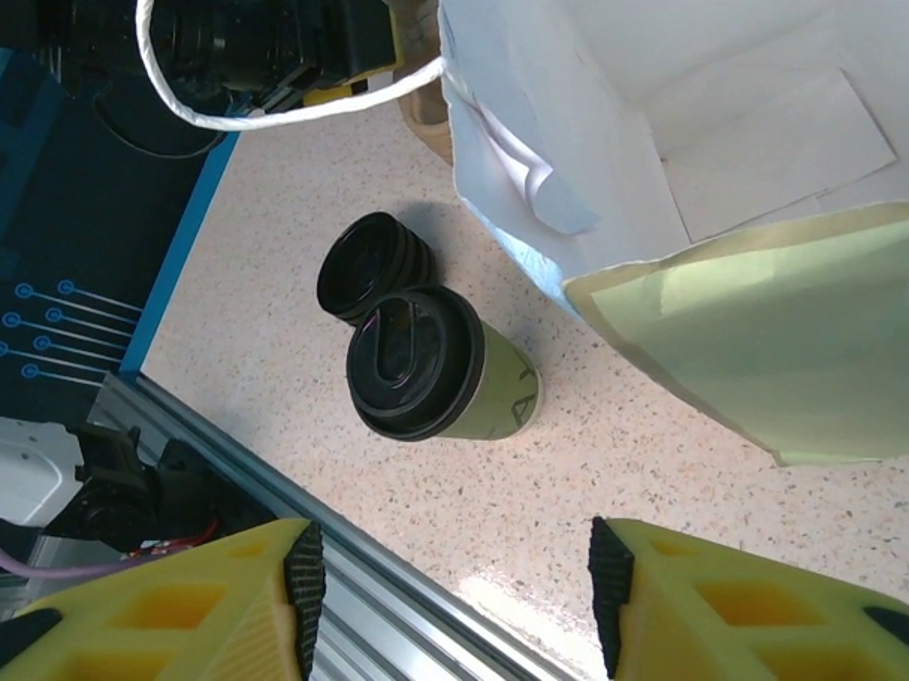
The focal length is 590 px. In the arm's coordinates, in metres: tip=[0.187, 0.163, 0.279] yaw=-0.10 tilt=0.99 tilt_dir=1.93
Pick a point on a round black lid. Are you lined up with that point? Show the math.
Round black lid: at (416, 348)
Going straight down, the gripper lands at: (750, 553)
Error right in the picture: about -0.124 m
Error up in the picture: about 0.104 m
Picture right, in the arm's axes = (cos(yaw), sin(yaw)) = (cos(-0.10), sin(-0.10)) = (0.995, -0.100)
Picture up, in the arm's axes = (-sin(yaw), cos(yaw)) = (0.100, 0.995)
Move = error right * picture right + error up * picture up = -0.124 * (0.995, -0.100) + 0.104 * (0.100, 0.995) = (-0.113, 0.116) m
Target = tip + move = (0.187, 0.163) + (-0.113, 0.116) = (0.074, 0.279) m
Distance to move = sqrt((-0.113)^2 + 0.116^2) = 0.162 m
Lined up (within 0.02 m)? 0.162 >= 0.02, so no
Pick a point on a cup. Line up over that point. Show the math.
Cup: at (432, 374)
Going straight down, the gripper lands at: (750, 553)
Error right in the picture: about -0.113 m
Error up in the picture: about 0.088 m
Picture right, in the arm's axes = (cos(yaw), sin(yaw)) = (cos(-0.10), sin(-0.10)) = (0.995, -0.100)
Picture up, in the arm's axes = (-sin(yaw), cos(yaw)) = (0.100, 0.995)
Move = error right * picture right + error up * picture up = -0.113 * (0.995, -0.100) + 0.088 * (0.100, 0.995) = (-0.104, 0.099) m
Target = tip + move = (0.187, 0.163) + (-0.104, 0.099) = (0.083, 0.262) m
Distance to move = sqrt((-0.104)^2 + 0.099^2) = 0.144 m
Lined up to begin with (within 0.02 m)? 0.144 >= 0.02, so no
